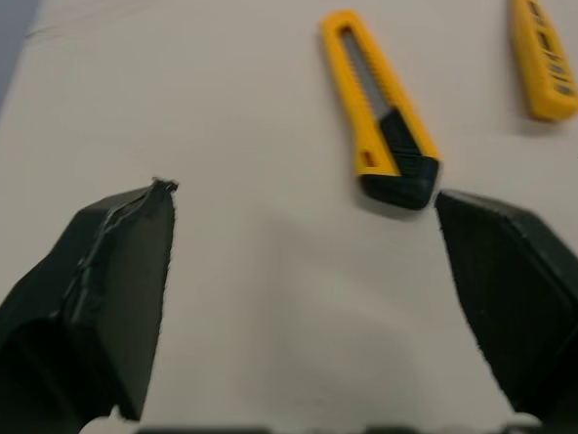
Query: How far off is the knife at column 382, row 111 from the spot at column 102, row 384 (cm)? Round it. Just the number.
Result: 17
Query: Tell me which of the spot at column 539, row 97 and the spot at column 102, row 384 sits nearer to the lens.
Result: spot at column 102, row 384
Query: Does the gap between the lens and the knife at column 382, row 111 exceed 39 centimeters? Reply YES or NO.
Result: NO
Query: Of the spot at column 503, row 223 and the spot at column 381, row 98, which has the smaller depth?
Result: spot at column 503, row 223
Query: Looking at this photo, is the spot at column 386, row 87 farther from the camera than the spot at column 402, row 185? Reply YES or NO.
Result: YES
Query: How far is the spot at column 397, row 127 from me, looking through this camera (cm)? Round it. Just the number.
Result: 18
